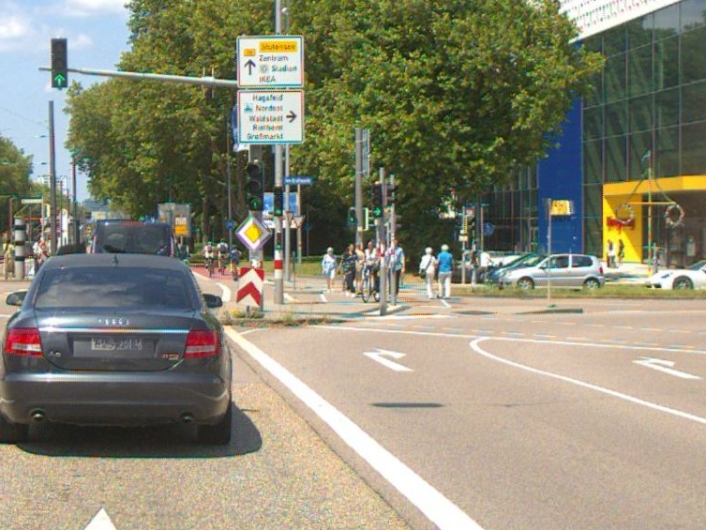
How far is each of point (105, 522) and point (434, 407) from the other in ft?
22.3

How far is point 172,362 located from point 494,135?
68.0 metres

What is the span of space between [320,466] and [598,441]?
2868 millimetres

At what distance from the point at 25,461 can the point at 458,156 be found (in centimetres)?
6898

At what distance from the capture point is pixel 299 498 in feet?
30.8

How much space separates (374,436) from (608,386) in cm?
615

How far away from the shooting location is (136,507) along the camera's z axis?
8.81 metres

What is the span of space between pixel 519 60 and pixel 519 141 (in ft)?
12.7

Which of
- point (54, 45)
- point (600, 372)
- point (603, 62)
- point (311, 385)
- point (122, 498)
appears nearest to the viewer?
point (122, 498)

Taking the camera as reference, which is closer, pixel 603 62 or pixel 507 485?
pixel 507 485

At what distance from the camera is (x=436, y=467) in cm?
1064

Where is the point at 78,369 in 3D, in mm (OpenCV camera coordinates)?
(-1927, 699, 10513)

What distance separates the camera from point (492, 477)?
33.9 feet

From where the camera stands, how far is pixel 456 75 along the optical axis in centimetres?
7581

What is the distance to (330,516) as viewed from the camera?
8.70m

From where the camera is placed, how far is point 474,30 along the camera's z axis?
76242 millimetres

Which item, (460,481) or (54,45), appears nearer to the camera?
(460,481)

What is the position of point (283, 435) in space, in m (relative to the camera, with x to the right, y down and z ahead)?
(-0.57, 1.33, 12.46)

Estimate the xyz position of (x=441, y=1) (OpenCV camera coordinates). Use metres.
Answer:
(4.39, -12.65, 77.28)

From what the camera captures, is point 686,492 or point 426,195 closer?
point 686,492

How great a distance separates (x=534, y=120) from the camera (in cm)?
7692

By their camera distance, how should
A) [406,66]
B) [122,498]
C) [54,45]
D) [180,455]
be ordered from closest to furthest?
[122,498]
[180,455]
[54,45]
[406,66]

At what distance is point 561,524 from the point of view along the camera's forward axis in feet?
28.4
